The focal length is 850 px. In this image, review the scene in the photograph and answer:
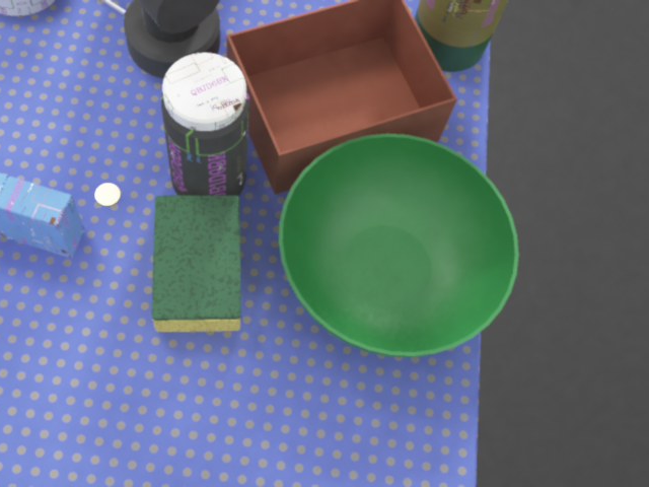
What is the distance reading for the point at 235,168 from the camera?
696 mm

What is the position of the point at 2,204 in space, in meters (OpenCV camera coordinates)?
(-0.251, -0.030, 0.658)

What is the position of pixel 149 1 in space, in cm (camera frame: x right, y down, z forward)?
(-14.4, -20.0, 70.0)

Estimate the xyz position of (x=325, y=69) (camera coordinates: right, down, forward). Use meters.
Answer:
(0.000, -0.166, 0.815)

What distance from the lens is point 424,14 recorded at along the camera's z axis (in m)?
0.79

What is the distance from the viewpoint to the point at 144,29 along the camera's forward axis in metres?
0.77

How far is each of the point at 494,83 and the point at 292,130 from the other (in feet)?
3.82

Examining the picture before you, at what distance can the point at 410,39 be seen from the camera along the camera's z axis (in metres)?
0.78

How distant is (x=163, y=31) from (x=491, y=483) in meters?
1.07

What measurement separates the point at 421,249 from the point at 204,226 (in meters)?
0.19

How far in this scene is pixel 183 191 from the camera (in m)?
0.72

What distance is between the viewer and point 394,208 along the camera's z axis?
759mm

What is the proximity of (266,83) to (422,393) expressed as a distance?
12.60 inches

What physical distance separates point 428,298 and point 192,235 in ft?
0.68

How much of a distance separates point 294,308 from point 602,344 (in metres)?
1.08

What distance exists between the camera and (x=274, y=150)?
0.71 metres

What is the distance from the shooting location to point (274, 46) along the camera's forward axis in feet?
2.55

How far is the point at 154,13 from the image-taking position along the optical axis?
0.70m
